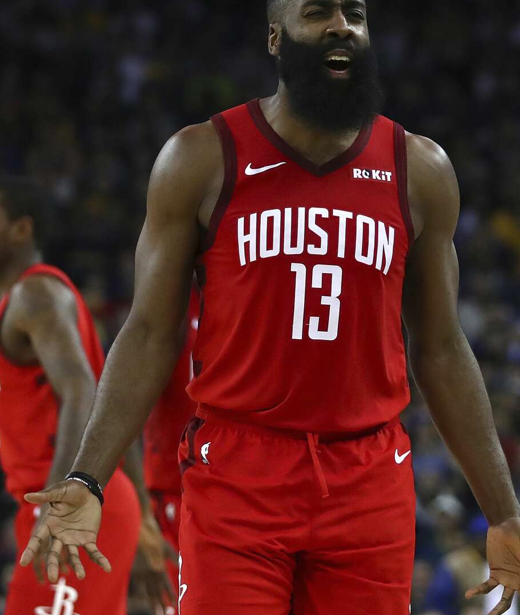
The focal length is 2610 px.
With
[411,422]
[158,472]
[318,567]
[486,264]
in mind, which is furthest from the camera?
[486,264]

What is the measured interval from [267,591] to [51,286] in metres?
3.67

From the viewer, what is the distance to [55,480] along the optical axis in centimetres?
916

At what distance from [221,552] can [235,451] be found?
298 mm

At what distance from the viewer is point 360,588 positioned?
22.3 ft

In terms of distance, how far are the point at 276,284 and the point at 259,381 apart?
10.2 inches

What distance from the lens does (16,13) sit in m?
35.0

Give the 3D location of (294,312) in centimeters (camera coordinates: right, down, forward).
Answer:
(9, 1, 680)

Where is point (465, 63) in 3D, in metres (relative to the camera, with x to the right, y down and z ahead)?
(2.87, -3.41, 36.54)

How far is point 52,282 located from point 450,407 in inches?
126

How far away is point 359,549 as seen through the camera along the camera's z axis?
6810mm

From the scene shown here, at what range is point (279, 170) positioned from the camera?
7013 mm

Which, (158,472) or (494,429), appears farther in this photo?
(158,472)

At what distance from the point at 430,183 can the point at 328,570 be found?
3.76 ft

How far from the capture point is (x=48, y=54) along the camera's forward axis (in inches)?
1340

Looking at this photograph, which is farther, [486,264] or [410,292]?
[486,264]

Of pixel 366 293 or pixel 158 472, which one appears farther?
pixel 158 472

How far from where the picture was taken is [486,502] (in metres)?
7.24

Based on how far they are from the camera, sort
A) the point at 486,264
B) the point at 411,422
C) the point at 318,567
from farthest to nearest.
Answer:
the point at 486,264, the point at 411,422, the point at 318,567

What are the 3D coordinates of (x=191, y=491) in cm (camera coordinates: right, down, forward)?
(-19, 49, 701)

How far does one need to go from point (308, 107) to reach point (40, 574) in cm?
266

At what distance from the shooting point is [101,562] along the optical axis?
6451 mm

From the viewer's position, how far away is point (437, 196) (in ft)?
23.7
